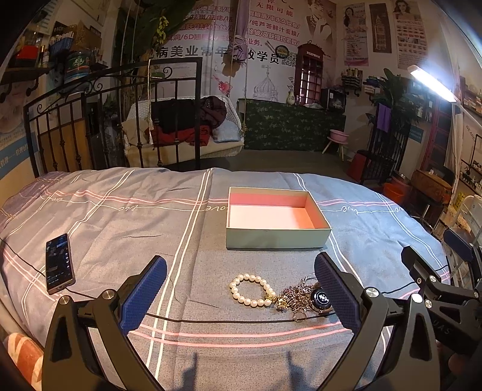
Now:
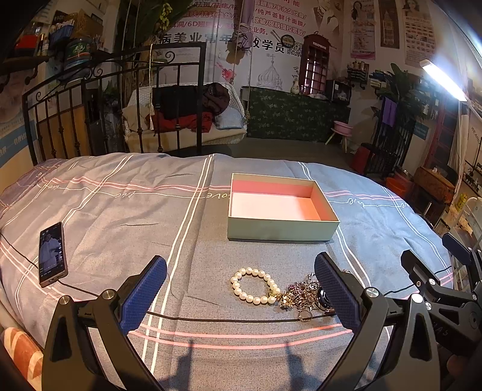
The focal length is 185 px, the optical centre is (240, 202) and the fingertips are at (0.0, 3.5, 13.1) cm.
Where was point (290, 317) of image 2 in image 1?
[286, 318]
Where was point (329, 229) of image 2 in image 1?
[322, 236]
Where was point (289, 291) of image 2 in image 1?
[284, 294]
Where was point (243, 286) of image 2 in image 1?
[241, 290]
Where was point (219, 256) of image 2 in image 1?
[219, 264]
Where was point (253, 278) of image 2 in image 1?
[250, 283]
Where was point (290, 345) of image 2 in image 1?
[286, 343]
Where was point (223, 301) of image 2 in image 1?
[223, 304]
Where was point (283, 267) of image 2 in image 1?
[278, 273]
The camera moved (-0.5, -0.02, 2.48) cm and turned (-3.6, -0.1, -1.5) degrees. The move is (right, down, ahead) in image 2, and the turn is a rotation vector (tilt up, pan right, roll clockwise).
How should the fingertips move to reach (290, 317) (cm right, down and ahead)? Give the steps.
Match in image 1: (286, 318)
Lens distortion: large, but it has little effect on this depth
Without the rotation = (286, 318) rotated by (3.6, 0.1, 1.5) degrees = (282, 304)
Parallax in y = 304 − 317 = -13 px
Pixels from centre = 304 − 202 = 102 px
Depth = (focal length × move down − pixels from centre × move ahead) / parallax = (185 × (-0.02) − 102 × 2.48) / (-13) = (-3.7 − 252.96) / (-13) = -256.66 / (-13) = 19.7 cm
Right of the camera ≈ 6.4 cm
Down from the camera ≈ 14.7 cm
Offset = (right, down, depth) − fingertips = (6.4, 14.7, 19.7) − (0.0, 3.5, 13.1) = (6.4, 11.2, 6.6) cm
Would the fingertips close on that exact spot? no
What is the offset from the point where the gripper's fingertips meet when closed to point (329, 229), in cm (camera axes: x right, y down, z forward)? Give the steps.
Match in image 1: (322, 236)
Lens distortion: small
Without the rotation = (322, 236) rotated by (3.6, 0.1, 1.5) degrees = (321, 226)
Parallax in x = 321 − 329 = -8 px, too small to triangulate
Depth by eye ≈ 30.6 cm
Right of the camera ≈ 16.1 cm
Down from the camera ≈ 4.8 cm
Offset = (right, down, depth) − fingertips = (16.1, 4.8, 30.6) − (0.0, 3.5, 13.1) = (16.1, 1.3, 17.5) cm
Would the fingertips close on that exact spot? no
